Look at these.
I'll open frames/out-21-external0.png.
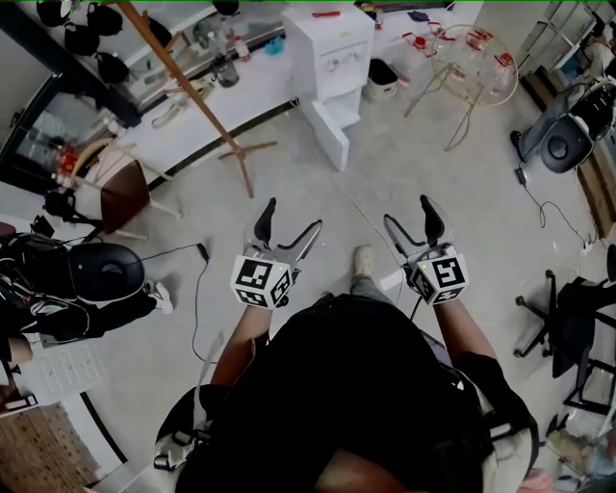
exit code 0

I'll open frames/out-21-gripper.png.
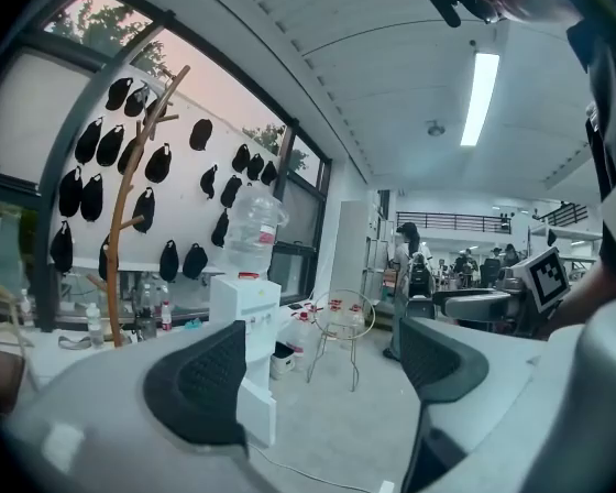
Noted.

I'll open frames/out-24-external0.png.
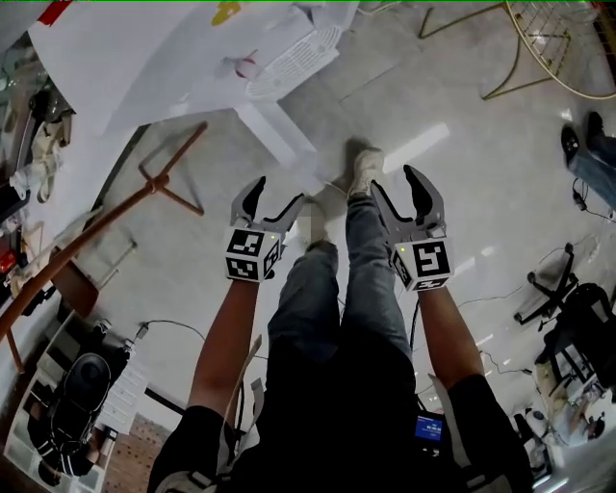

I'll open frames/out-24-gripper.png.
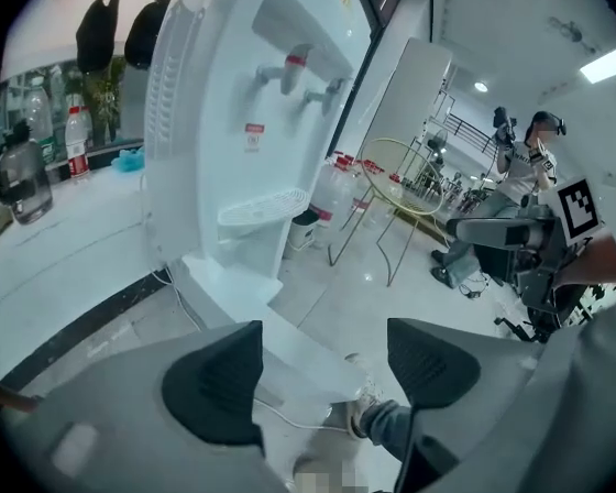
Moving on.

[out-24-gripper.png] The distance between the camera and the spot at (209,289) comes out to 0.2 metres.
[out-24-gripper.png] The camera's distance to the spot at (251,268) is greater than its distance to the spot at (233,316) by 0.5 metres.
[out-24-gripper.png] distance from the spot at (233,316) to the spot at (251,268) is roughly 0.5 metres
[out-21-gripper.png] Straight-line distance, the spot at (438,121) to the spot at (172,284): 3.2 metres.
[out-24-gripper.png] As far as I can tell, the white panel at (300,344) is 0.2 metres from the camera.
